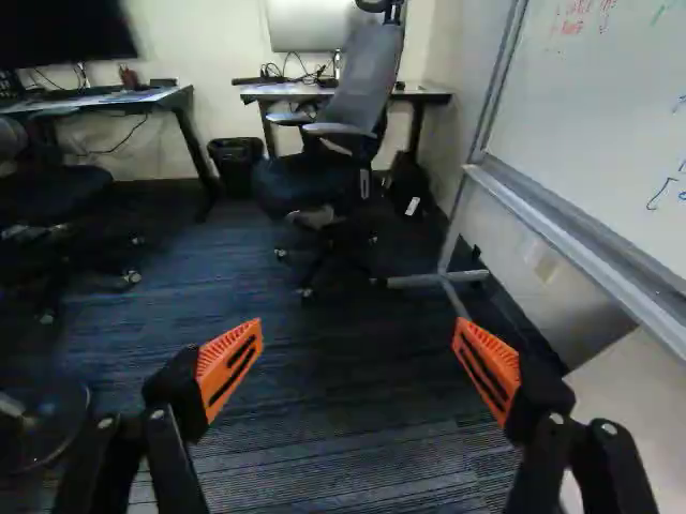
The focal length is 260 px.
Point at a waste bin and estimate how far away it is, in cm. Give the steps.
Pixel: (234, 165)
Edge pixels: (235, 138), (235, 197)
Size in pixels = 197 - 138 = 59 px
Physical size ~ 43.4 cm
Distance = focal length * physical size / size in pixels = 260 * 43.4 / 59 = 191.3 cm
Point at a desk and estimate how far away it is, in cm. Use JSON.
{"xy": [429, 95], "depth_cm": 153.3}
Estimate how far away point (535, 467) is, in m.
0.085
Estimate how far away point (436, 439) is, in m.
0.844
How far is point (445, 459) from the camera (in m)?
0.805
